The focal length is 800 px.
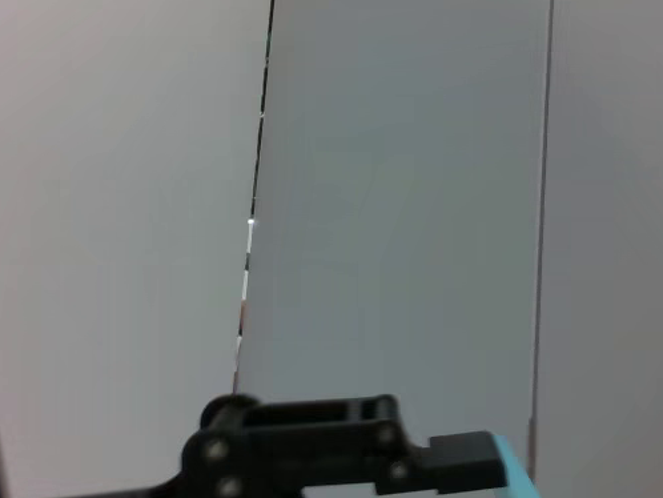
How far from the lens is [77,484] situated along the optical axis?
2.542 ft

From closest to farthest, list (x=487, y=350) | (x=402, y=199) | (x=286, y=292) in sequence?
(x=487, y=350) < (x=402, y=199) < (x=286, y=292)

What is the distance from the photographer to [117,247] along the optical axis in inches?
31.80

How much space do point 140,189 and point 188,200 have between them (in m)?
0.053

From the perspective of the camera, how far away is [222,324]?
87.1cm

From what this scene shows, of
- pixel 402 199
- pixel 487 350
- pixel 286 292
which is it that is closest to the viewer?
pixel 487 350

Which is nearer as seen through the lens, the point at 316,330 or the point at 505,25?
the point at 505,25

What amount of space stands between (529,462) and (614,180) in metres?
0.201

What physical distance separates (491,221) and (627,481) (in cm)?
21.2

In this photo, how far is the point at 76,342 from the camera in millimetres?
780

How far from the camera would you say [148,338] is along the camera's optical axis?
0.822m

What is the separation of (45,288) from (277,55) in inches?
14.15

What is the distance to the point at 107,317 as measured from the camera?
0.798 m

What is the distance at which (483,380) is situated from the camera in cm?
59.5

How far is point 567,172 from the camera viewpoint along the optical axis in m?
0.562

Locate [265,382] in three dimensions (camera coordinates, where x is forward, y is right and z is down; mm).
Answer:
(832, -67, 137)

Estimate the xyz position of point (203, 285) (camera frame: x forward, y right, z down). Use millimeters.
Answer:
(860, -136, 39)

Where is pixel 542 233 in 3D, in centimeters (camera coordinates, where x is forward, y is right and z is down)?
(57.2, 15.1, -1.1)

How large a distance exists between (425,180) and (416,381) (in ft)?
0.554

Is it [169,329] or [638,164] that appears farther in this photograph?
[169,329]

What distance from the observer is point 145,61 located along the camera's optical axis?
0.836 m

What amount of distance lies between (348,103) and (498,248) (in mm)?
259
